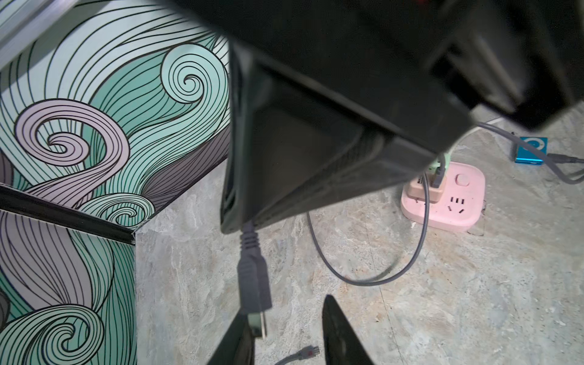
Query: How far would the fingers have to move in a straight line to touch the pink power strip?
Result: 12.1 inches
